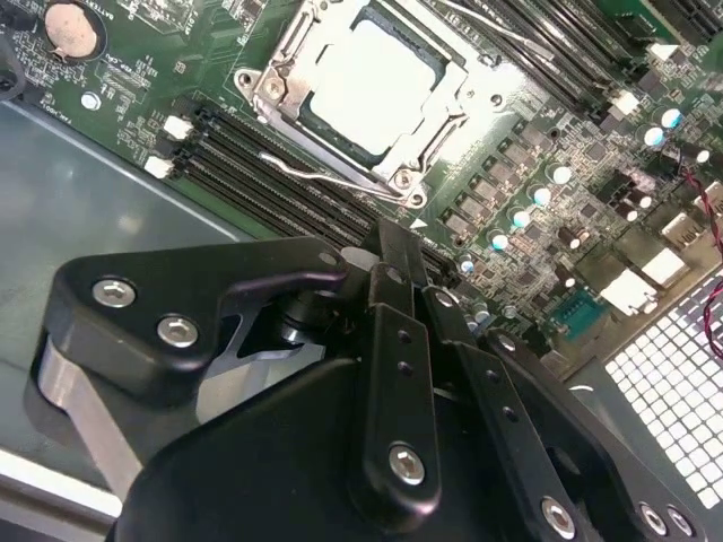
Is the surface at (310,420) further away from the camera than the surface at (246,141)?
(1) Yes
(2) No
(2) No
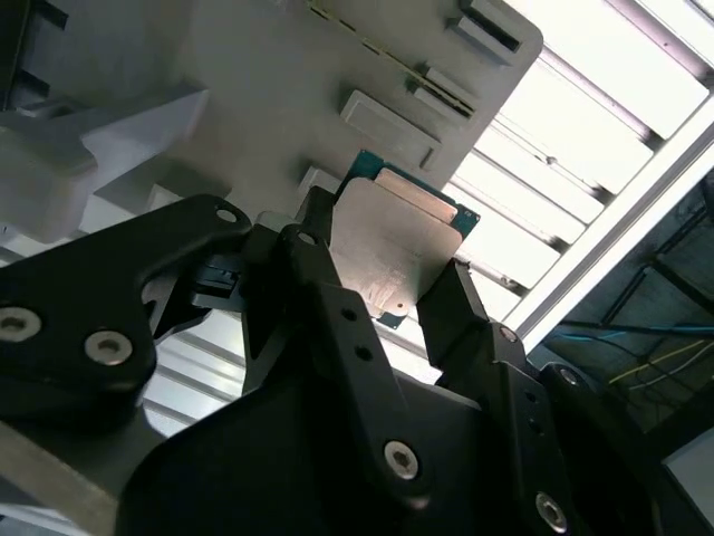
Is the surface at (415,227) further away from the camera than the surface at (45,27)?
(1) Yes
(2) No
(2) No
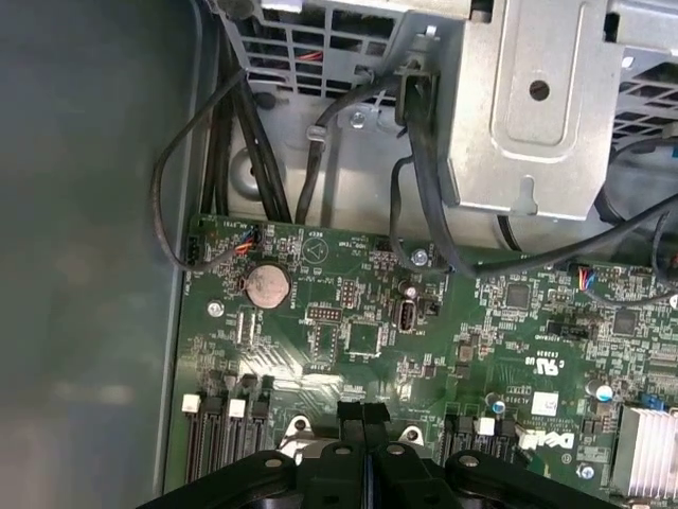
Is the surface at (385,460) further away from the camera than the surface at (335,330)?
(1) Yes
(2) No
(2) No
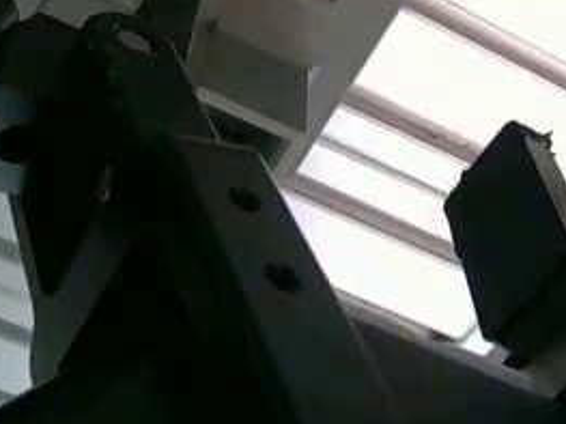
Is the surface at (347,418) further away from the camera than the surface at (519,328)?
(1) No
(2) Yes
(1) No
